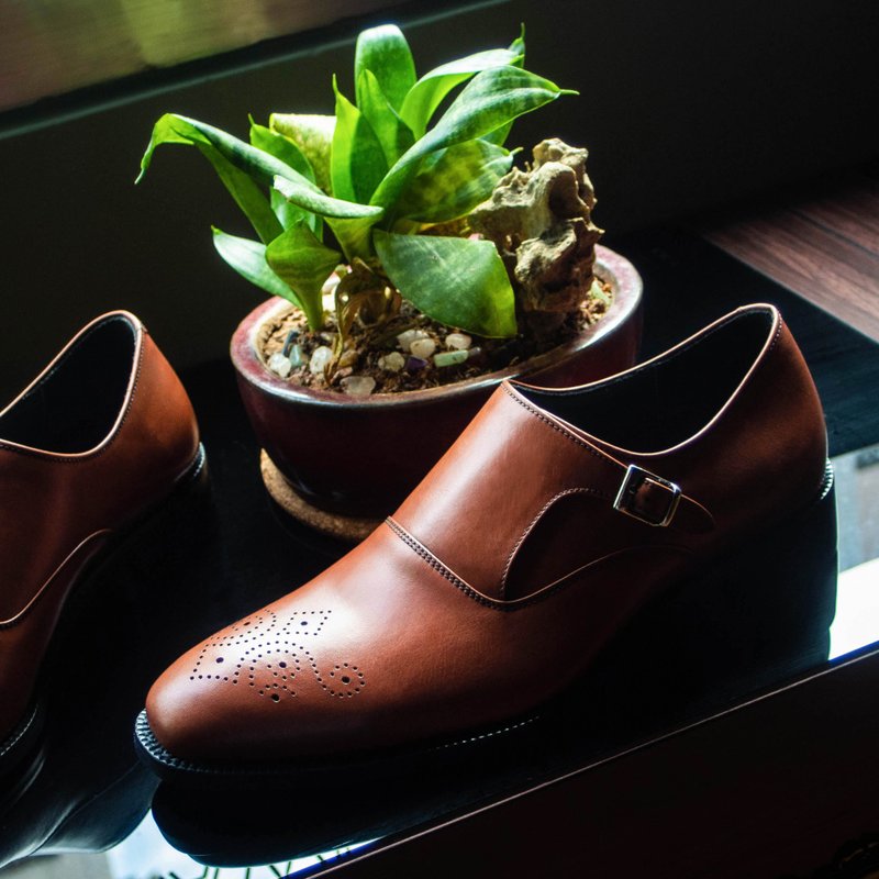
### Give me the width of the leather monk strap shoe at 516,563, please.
96 millimetres.

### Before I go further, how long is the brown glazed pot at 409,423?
168 millimetres.

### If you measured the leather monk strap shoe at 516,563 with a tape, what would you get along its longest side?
278 millimetres.

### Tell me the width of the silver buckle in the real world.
21 millimetres.

